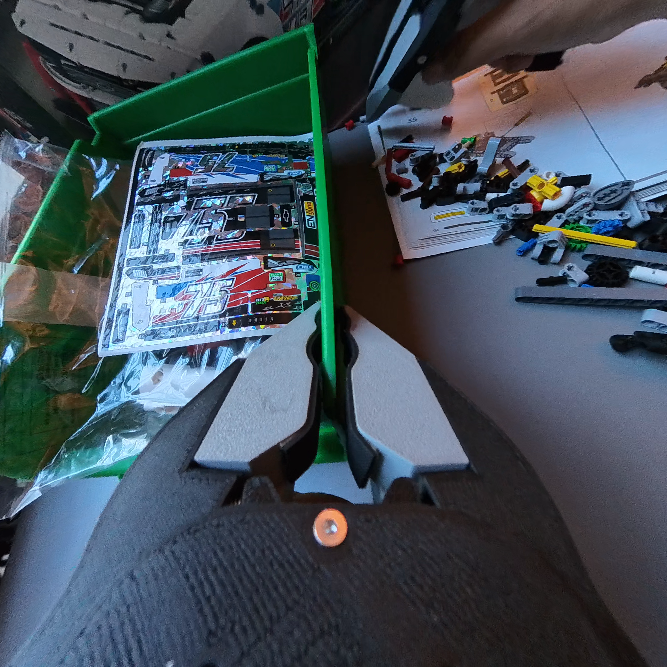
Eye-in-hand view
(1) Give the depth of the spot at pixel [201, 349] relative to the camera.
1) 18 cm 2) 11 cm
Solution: 1) 18 cm
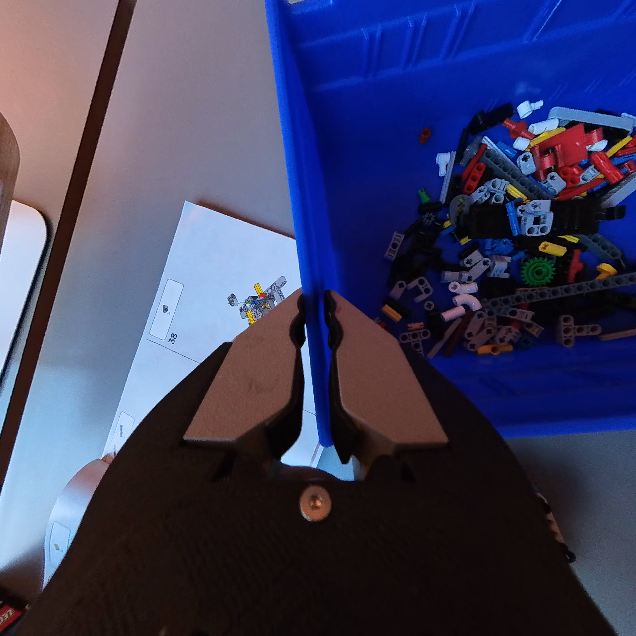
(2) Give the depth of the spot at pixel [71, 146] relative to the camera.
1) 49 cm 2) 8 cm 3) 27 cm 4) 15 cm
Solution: 3) 27 cm
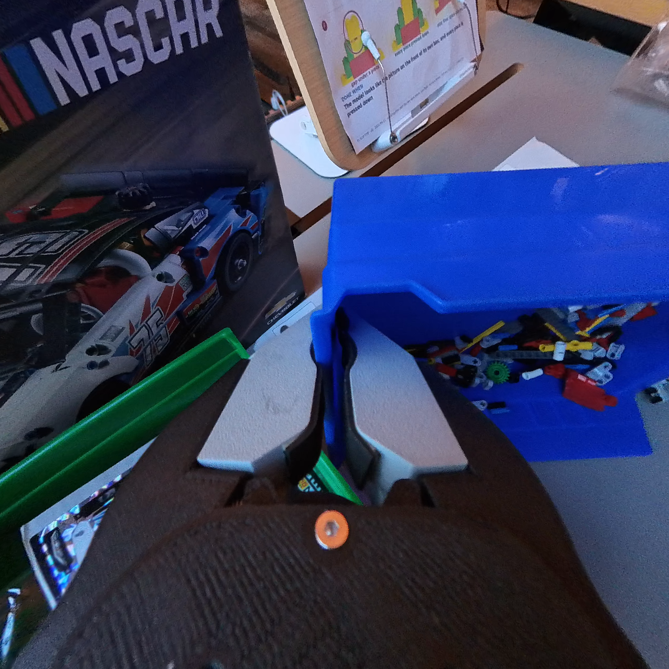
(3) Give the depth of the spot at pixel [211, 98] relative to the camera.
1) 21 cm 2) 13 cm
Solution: 2) 13 cm
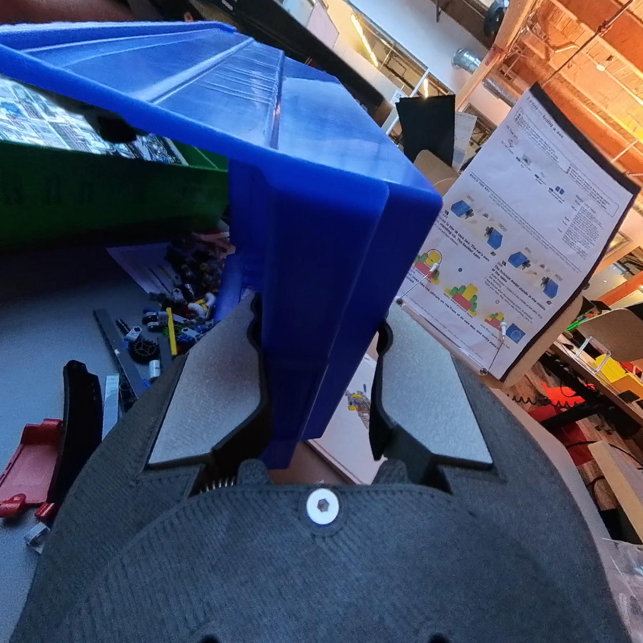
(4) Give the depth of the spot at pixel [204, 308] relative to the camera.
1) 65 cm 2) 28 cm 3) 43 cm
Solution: 2) 28 cm
